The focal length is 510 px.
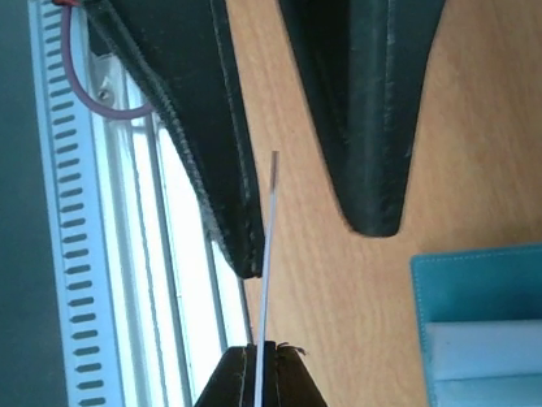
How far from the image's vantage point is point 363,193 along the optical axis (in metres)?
0.094

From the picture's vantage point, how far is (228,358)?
0.280 feet

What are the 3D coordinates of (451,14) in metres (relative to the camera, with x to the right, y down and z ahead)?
(0.117, -0.122, 0.330)

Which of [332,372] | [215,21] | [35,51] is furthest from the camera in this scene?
[35,51]

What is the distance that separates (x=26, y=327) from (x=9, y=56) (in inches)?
8.13

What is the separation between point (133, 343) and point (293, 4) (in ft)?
0.931

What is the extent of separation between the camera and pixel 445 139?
1.050ft

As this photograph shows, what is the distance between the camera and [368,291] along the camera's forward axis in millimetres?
317

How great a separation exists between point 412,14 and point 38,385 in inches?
14.18

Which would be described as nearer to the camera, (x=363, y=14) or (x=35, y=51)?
(x=363, y=14)

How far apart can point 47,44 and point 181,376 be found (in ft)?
0.866

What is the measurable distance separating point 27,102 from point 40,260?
0.397ft

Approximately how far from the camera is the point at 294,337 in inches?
12.66

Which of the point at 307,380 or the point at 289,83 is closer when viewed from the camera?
the point at 307,380

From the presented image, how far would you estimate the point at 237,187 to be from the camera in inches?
3.17

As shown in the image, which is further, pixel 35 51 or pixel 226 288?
pixel 35 51

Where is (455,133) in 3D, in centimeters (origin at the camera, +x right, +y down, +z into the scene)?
(11.5, -4.4, 31.9)

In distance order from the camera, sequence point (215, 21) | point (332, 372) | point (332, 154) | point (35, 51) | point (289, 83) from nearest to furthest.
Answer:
point (215, 21), point (332, 154), point (332, 372), point (289, 83), point (35, 51)

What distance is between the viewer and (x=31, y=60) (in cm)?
38.4

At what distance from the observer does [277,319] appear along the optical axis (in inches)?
12.80

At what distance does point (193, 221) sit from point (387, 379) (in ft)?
0.516

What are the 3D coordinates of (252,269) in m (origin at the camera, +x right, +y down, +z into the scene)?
(-0.003, 0.011, 0.089)

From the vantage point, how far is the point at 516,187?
12.15 inches
